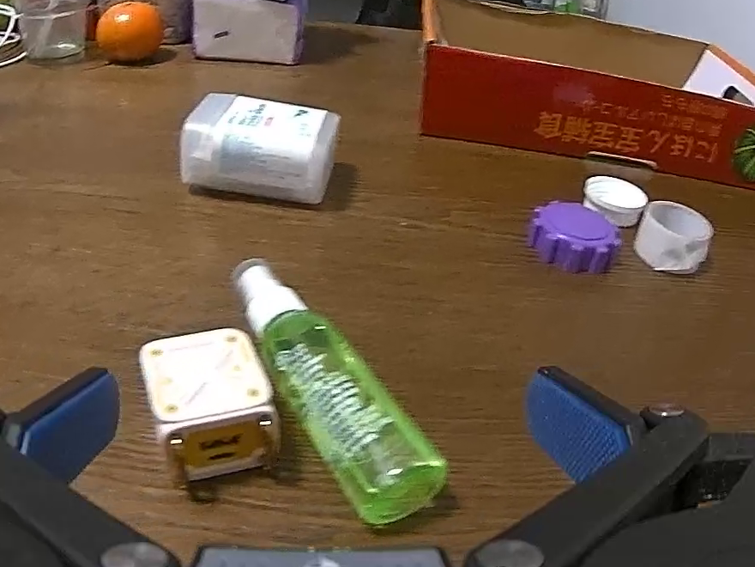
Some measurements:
In a left-right flipped copy of this picture, which side would the green spray bottle at <341, 399> be on relative to the small cream cube at <213, 411>, right or left?
left
When adding a border on one side to centre the small cream cube at <213, 411>, which side gets the border, right or left?
left
